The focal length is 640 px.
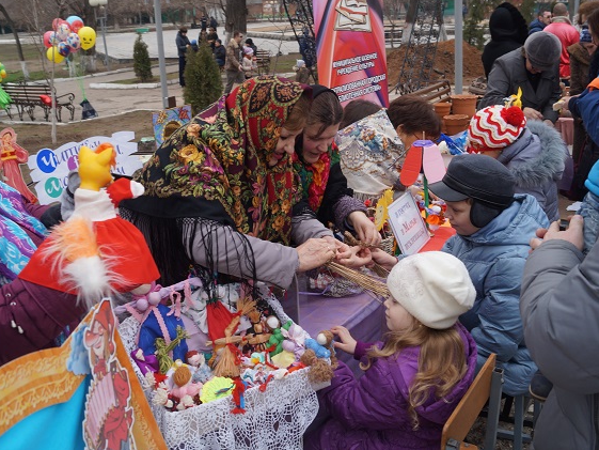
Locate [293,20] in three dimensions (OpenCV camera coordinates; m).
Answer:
(-0.09, -3.01, 9.28)

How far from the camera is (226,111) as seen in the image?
2373 mm

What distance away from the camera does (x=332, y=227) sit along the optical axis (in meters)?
3.03

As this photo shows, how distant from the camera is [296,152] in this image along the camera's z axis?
283 centimetres

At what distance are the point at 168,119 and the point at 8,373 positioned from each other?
487 centimetres

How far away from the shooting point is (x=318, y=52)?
620cm

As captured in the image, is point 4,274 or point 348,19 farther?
point 348,19

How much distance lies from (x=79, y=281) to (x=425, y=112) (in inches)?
135

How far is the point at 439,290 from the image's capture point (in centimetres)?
206

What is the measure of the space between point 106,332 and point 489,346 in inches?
67.8

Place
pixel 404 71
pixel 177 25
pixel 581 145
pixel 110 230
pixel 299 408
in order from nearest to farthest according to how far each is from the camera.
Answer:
pixel 110 230 → pixel 299 408 → pixel 581 145 → pixel 404 71 → pixel 177 25

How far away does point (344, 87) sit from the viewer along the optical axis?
657 cm

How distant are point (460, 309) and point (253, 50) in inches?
704

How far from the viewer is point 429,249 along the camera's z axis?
320 centimetres

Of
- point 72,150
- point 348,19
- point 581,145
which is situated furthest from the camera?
point 348,19

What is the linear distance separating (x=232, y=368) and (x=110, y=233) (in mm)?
754

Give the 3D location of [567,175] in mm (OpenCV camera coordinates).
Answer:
(2164, -397, 5073)

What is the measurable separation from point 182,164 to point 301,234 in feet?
2.41

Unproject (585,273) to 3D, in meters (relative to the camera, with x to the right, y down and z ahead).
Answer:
(0.57, 0.09, 1.25)

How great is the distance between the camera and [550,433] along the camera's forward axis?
1.51m

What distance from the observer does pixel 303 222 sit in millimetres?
2769

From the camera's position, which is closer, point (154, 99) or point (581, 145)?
point (581, 145)

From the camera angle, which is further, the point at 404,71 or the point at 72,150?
the point at 404,71
